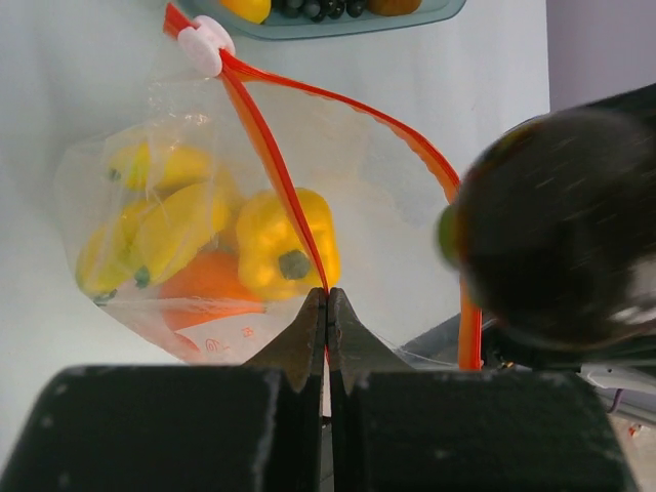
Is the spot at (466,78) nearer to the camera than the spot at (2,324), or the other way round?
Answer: spot at (2,324)
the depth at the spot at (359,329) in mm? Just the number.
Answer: 104
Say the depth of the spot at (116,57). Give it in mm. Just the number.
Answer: 301
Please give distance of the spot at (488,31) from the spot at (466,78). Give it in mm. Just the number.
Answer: 94
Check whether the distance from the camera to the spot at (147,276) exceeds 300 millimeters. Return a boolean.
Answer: false
